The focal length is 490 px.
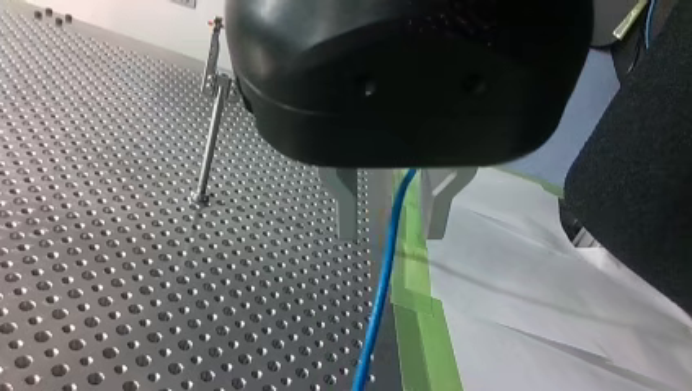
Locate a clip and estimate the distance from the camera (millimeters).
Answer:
(214, 123), 436 millimeters

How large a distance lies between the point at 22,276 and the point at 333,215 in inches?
11.27

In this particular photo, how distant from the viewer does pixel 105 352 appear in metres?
0.308

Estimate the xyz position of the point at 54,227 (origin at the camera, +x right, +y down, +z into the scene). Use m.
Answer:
(-0.226, 0.012, 0.380)

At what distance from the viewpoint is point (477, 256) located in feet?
1.908

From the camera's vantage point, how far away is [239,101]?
71.2cm

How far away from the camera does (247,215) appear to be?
0.478 m

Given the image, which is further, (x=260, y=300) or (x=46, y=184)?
(x=46, y=184)

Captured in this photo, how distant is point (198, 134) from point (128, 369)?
34.5 cm

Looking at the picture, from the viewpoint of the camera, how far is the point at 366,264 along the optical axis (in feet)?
1.553

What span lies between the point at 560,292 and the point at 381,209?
23.5cm

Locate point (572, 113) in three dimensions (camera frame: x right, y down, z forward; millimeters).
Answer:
(475, -211, 1073)

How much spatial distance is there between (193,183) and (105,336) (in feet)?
0.685

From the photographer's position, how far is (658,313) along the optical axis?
0.622m

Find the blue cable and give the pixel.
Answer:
[376, 318]

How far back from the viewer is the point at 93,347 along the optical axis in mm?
303

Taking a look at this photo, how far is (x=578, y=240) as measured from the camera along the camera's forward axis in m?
0.787

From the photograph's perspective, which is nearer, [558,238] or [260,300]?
[260,300]

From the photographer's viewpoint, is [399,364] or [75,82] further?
[75,82]
